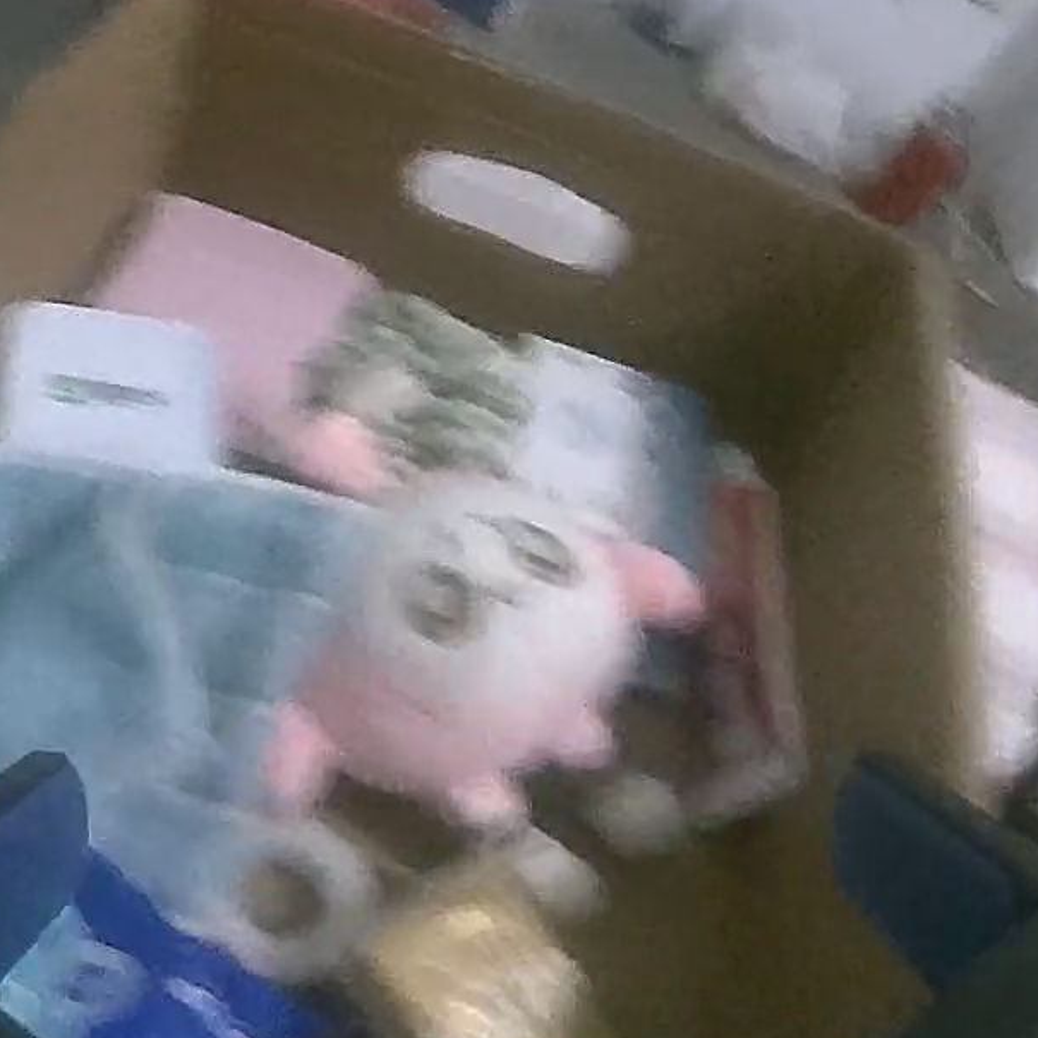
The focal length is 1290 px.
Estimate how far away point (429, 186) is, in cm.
45.5
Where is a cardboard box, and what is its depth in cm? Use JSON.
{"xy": [922, 536], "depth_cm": 35.0}
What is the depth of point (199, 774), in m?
0.30
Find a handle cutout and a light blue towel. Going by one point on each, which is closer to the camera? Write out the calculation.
Handle cutout: at (519, 210), depth ≈ 45.6 cm
Light blue towel: at (90, 604), depth ≈ 30.3 cm
Compare the depths: 30.3 < 45.6
Closer: light blue towel
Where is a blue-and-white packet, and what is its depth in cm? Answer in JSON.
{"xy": [124, 973], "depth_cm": 24.3}
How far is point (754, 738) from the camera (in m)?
0.37
